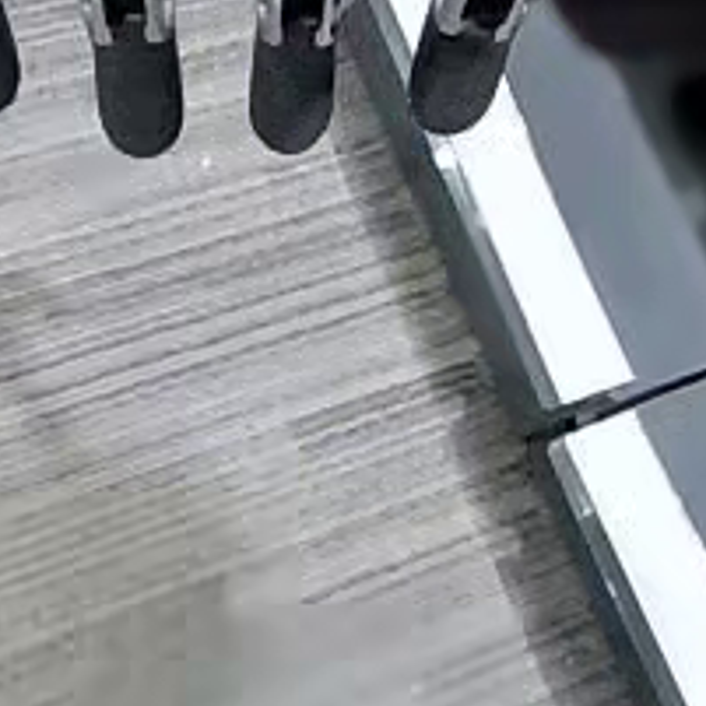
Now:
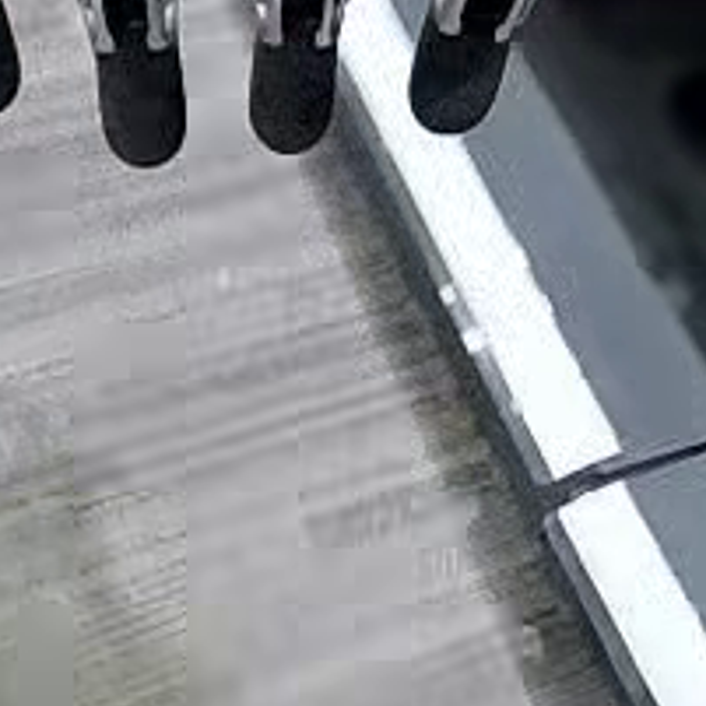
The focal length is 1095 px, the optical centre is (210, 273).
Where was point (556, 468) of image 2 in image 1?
[564, 391]
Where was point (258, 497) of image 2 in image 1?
[245, 400]
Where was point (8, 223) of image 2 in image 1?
out of view
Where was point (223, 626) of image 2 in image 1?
[208, 533]
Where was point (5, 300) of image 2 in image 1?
out of view
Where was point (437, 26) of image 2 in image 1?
on the gripper
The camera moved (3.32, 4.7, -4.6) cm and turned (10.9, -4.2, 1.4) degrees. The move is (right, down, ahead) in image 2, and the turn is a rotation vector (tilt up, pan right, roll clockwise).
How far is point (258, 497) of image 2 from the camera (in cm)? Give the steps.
Same point in image 1: (245, 400)
Lens distortion: small
With the camera's turn undone = (245, 400) rotated by (-10.9, 4.2, -1.4) degrees = (335, 618)
Disparity in y = 618 - 497 = 121 px
Pixels from centre = 618 - 273 = 345 px
Depth = (focal length * move down - pixels from centre * move ahead) / disparity = (1095 * 4.7 - 345 * (-4.6)) / 121 = (5146.5 - (-1587)) / 121 = 6733.5 / 121 = 55.6 cm
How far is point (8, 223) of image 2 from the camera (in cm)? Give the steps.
Same point in image 1: out of view, so can't triangulate
Depth by eye: about 60.3 cm
